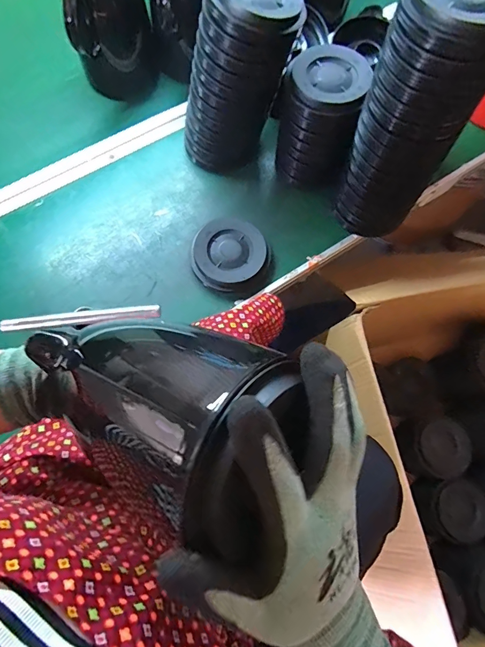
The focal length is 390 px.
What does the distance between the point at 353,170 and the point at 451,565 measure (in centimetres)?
77.4

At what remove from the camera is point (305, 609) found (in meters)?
0.212

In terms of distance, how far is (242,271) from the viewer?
59.3 cm

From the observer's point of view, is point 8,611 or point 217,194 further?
point 217,194

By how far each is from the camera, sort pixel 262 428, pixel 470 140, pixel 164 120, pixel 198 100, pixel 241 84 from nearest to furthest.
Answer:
pixel 262 428, pixel 241 84, pixel 198 100, pixel 164 120, pixel 470 140

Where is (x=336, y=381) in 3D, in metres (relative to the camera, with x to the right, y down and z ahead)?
(0.052, 0.031, 0.215)

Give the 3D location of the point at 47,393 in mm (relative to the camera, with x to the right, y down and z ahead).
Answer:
(-160, 57, 324)

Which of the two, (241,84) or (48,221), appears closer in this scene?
(241,84)

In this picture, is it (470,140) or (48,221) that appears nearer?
(48,221)

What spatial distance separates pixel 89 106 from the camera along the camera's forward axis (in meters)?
0.693

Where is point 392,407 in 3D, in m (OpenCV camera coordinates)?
(0.347, 0.194, 0.913)

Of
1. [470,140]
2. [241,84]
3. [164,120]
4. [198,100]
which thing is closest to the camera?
[241,84]

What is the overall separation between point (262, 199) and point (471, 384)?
0.587 meters

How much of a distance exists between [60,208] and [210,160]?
0.850 ft

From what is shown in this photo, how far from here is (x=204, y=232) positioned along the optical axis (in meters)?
0.608

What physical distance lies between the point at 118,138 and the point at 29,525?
610 millimetres

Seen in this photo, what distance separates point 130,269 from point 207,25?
34.3 centimetres

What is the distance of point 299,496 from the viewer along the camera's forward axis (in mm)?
193

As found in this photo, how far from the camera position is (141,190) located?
64.7 cm

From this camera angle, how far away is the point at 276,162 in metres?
0.669

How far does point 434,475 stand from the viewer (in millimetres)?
823

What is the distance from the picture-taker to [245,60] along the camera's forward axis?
509mm

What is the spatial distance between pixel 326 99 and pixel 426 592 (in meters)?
0.687
